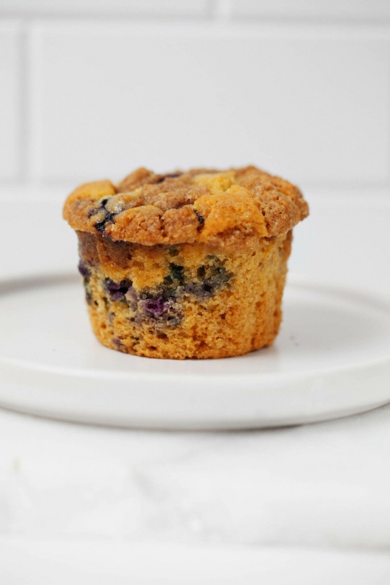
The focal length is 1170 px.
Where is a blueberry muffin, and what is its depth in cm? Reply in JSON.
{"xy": [185, 260], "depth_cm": 37.5}
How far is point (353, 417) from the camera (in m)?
0.353
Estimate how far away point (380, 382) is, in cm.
34.9
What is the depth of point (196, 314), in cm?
38.2
